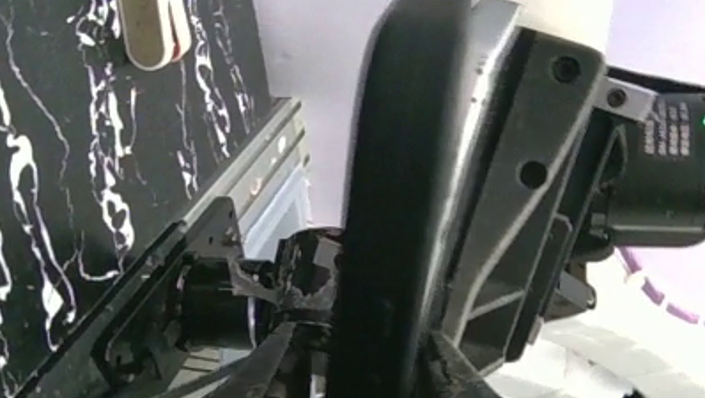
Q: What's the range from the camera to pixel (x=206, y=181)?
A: Approximately 58.0 cm.
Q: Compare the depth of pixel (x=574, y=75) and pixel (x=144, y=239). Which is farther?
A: Pixel (x=144, y=239).
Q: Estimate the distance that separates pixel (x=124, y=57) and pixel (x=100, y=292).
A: Approximately 14.2 cm.
